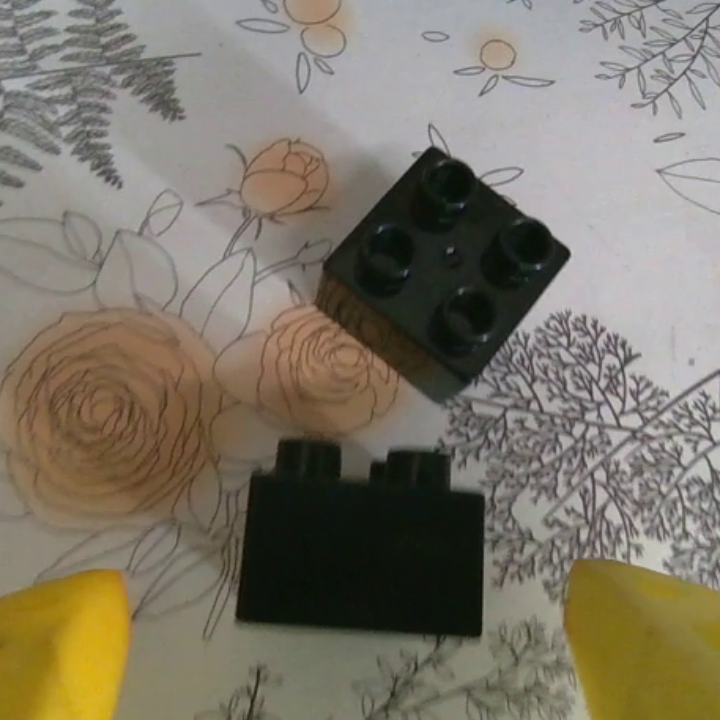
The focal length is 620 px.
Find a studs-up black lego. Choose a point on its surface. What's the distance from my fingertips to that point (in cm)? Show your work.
Where the fingertips would meet: pixel (346, 595), depth ≈ 9.4 cm
Studs-up black lego: pixel (445, 278), depth ≈ 10.2 cm
Forward = object depth - fingertip depth = 10.2 - 9.4 = 0.8 cm
Right of the fingertips ≈ 1.6 cm
Down from the fingertips ≈ -5.0 cm
Distance = √(forward² + right² + down²) = √(0.8² + 1.6² + (-5.0)²) = 5.3 cm
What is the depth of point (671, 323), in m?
0.125
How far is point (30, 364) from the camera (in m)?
0.111
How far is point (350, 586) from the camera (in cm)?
7.8
